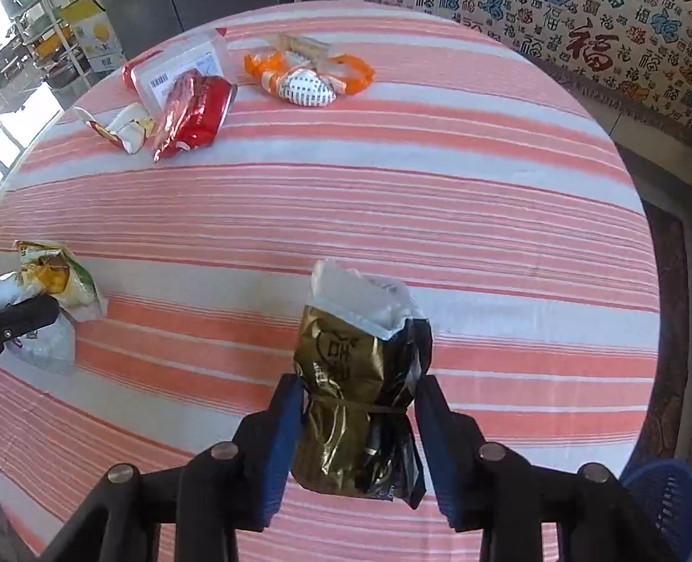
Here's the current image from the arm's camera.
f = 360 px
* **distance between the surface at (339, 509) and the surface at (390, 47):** 373 millimetres
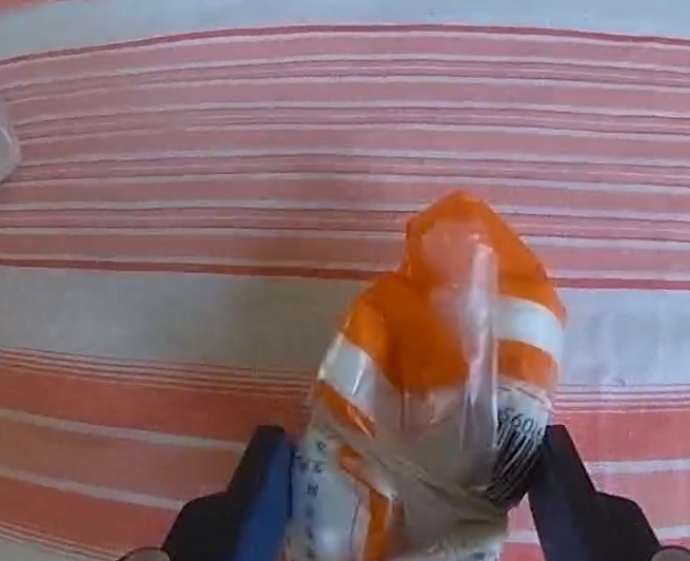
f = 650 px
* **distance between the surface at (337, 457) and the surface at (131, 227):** 85 millimetres
